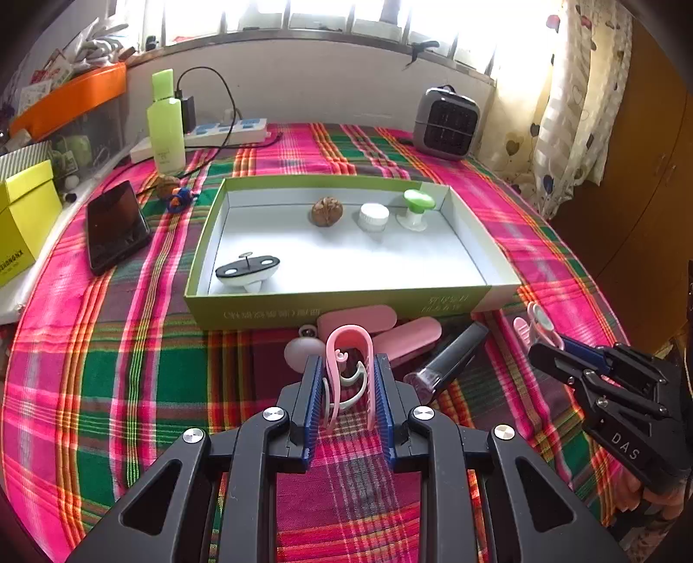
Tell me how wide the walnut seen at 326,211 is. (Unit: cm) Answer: 3.0cm.
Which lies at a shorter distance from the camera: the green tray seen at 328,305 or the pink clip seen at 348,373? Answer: The pink clip.
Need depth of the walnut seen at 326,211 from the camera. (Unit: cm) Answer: 22.5cm.
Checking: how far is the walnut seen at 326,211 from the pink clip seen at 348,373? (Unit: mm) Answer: 153mm.
